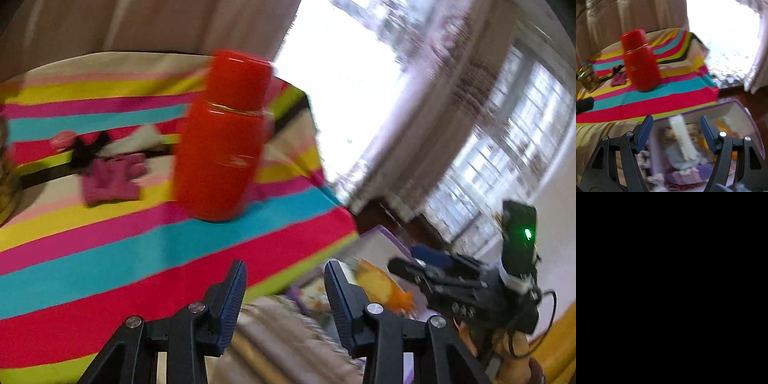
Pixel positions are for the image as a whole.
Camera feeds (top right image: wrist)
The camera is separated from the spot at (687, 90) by 32.1 cm.
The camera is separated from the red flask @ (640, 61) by 26.1 cm.
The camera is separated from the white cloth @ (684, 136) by 20.9 cm.
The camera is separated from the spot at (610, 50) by 55.3 cm.
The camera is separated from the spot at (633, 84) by 32.6 cm.
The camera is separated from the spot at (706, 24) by 50.9 cm.
